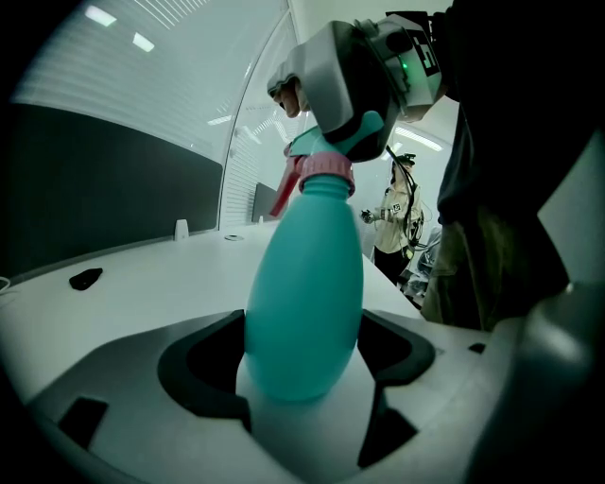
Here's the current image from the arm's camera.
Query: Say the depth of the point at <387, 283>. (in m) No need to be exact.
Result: Approximately 0.30 m.
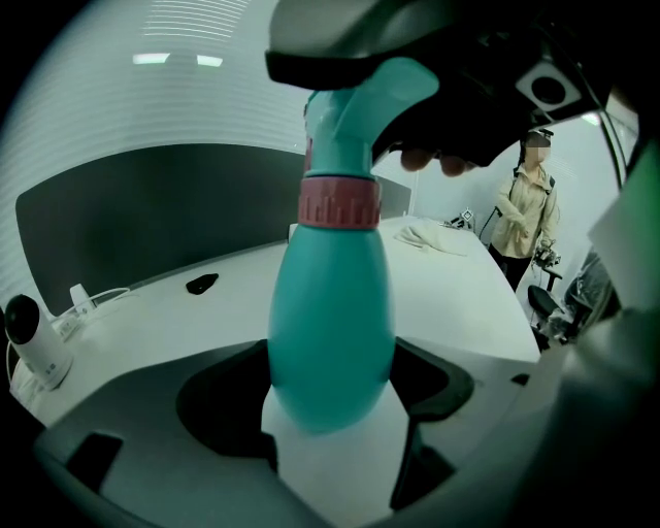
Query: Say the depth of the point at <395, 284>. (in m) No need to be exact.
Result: Approximately 0.27 m.
